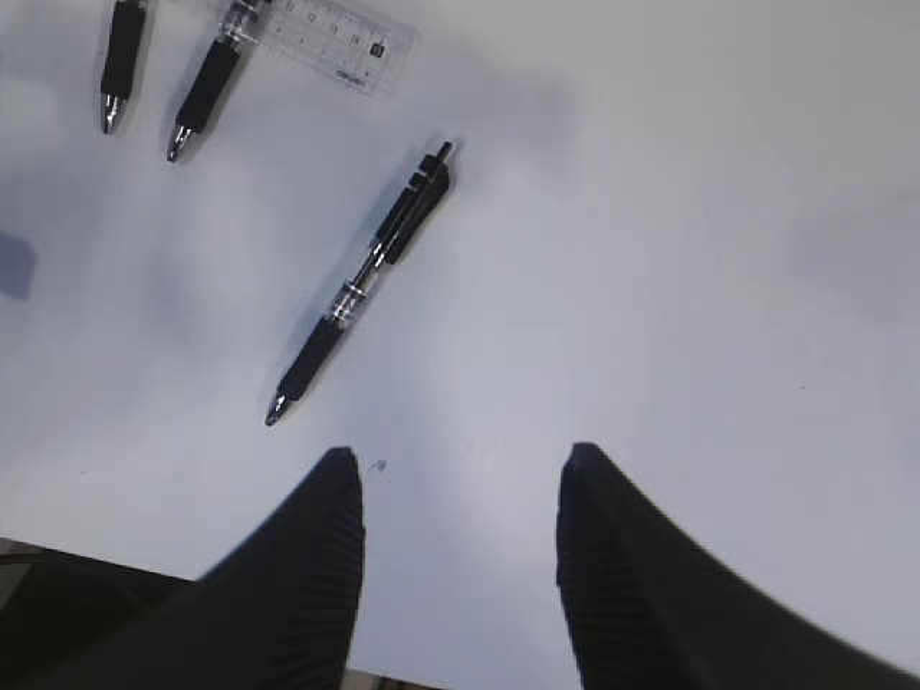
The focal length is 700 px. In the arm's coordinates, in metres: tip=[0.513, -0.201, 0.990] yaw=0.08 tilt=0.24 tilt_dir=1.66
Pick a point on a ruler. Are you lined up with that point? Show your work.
Ruler: pixel (352, 43)
Spot straight below the gripper: (448, 293)
Error right in the image ≈ -0.040 m
Error up in the image ≈ 0.106 m
Image right, in the arm's axes = (cos(yaw), sin(yaw)) = (cos(0.08), sin(0.08)) = (0.997, 0.080)
Image up, in the arm's axes = (-sin(yaw), cos(yaw)) = (-0.080, 0.997)
Move = error right * image right + error up * image up = -0.040 * (0.997, 0.080) + 0.106 * (-0.080, 0.997) = (-0.048, 0.102) m
New position = tip + move = (0.513, -0.201) + (-0.048, 0.102) = (0.465, -0.099) m
Distance to move = sqrt((-0.048)^2 + 0.102^2) = 0.113 m
Lined up (within 0.02 m)? 0.113 >= 0.02, so no
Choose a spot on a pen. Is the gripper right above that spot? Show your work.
Pen: pixel (429, 183)
Spot straight below the gripper: (448, 293)
Error right in the image ≈ -0.008 m
Error up in the image ≈ 0.048 m
Image right, in the arm's axes = (cos(yaw), sin(yaw)) = (cos(0.08), sin(0.08)) = (0.997, 0.080)
Image up, in the arm's axes = (-sin(yaw), cos(yaw)) = (-0.080, 0.997)
Move = error right * image right + error up * image up = -0.008 * (0.997, 0.080) + 0.048 * (-0.080, 0.997) = (-0.012, 0.047) m
New position = tip + move = (0.513, -0.201) + (-0.012, 0.047) = (0.501, -0.154) m
Distance to move = sqrt((-0.012)^2 + 0.047^2) = 0.049 m
Lined up (within 0.02 m)? 0.049 >= 0.02, so no
